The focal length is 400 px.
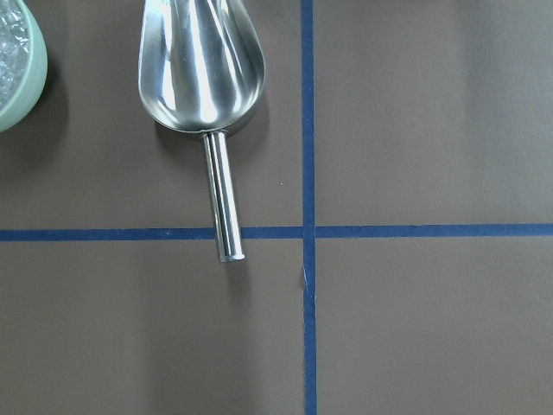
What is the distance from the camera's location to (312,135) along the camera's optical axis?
337 mm

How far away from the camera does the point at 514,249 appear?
330 millimetres

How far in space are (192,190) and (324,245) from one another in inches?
4.73

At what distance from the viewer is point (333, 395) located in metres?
0.33

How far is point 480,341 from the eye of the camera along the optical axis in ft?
1.07

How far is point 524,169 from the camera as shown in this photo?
332 millimetres

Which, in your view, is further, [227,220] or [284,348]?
[284,348]

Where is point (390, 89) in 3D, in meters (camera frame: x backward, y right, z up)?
(-0.337, 0.095, 0.098)

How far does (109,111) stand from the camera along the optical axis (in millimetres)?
341

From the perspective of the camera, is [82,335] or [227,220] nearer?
[227,220]

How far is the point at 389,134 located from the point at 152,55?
20.1 centimetres

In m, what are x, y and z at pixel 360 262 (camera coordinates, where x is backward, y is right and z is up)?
(-0.332, 0.069, -0.047)

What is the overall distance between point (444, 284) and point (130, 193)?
274 mm

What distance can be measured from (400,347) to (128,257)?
23.9 cm

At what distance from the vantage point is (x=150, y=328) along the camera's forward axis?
33.4 centimetres

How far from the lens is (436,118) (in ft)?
1.10

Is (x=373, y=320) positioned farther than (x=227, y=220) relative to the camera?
Yes

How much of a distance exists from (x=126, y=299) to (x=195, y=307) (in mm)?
59

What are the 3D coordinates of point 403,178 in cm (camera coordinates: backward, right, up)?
(-33.4, 10.5, 2.3)

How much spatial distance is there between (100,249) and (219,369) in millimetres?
142

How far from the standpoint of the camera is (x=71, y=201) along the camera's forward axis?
1.113 feet
